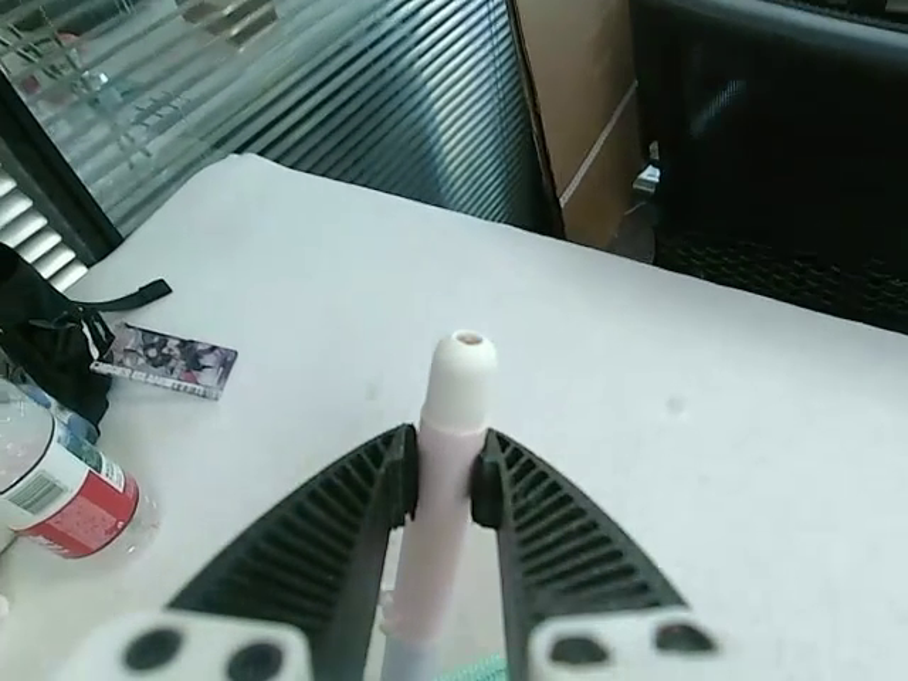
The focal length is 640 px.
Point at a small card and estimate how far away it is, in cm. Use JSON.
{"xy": [172, 359], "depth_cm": 50.0}
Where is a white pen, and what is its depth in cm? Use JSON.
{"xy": [457, 399], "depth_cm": 13.1}
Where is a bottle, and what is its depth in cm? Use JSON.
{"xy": [57, 490], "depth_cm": 35.7}
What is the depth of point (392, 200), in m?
0.61
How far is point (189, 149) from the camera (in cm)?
69.6
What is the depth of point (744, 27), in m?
0.39
